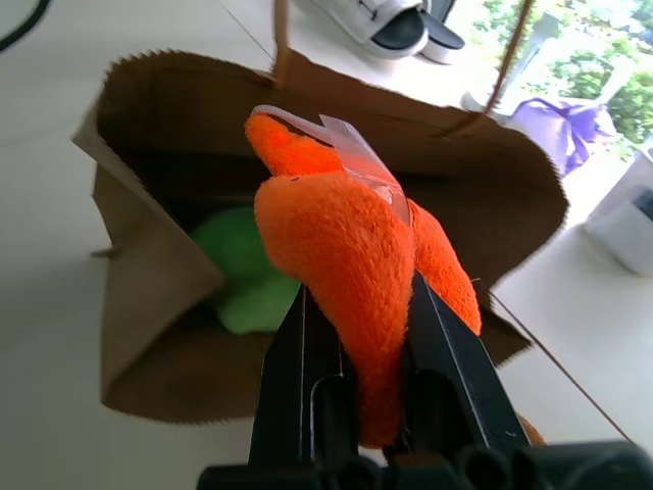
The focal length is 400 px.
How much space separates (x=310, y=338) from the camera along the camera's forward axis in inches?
2.52

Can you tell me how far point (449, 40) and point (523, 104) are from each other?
188 millimetres

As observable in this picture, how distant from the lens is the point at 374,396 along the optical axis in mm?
64

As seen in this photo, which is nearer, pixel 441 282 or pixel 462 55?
pixel 441 282

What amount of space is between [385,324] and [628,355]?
14.74 inches

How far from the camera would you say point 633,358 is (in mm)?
332

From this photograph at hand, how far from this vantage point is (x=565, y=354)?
31.2cm

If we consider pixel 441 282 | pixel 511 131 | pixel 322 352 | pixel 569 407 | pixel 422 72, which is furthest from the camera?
pixel 422 72

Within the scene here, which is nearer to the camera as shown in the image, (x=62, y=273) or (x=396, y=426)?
(x=396, y=426)

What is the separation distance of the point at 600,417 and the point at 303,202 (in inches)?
12.77

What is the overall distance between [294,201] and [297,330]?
0.02 m

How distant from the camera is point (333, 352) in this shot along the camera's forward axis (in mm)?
61

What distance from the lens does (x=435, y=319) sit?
0.214ft

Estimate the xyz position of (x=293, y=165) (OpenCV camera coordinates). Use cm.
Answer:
(-0.7, -1.9, 9.7)

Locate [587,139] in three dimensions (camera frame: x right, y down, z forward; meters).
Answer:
(0.308, -0.124, 0.462)

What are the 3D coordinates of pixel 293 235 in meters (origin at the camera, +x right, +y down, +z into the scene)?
(-0.005, -0.002, 0.068)

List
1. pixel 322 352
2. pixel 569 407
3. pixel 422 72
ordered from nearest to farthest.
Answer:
pixel 322 352, pixel 569 407, pixel 422 72

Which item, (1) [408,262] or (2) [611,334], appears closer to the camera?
(1) [408,262]

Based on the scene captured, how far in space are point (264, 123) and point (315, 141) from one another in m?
0.02

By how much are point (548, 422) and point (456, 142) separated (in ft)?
0.68

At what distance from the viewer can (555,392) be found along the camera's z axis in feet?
0.94

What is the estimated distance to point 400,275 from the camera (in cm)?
6.5

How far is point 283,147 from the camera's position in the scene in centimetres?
10.8
